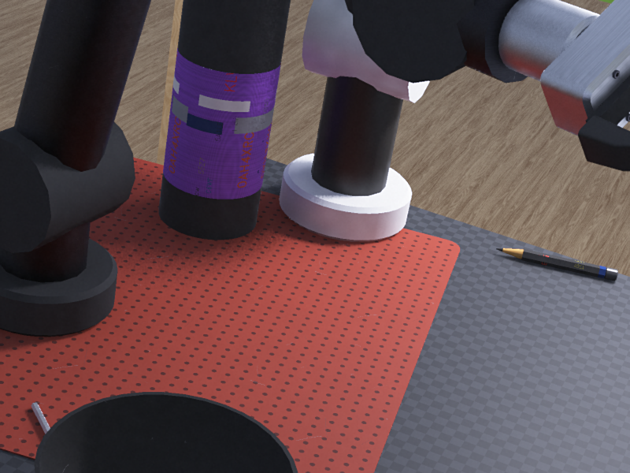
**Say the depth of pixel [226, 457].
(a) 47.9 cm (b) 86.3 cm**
b

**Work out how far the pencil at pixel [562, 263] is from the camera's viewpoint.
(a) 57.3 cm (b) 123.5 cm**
b

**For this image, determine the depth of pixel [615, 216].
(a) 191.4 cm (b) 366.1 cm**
b

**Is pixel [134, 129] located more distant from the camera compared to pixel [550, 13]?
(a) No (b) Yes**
b

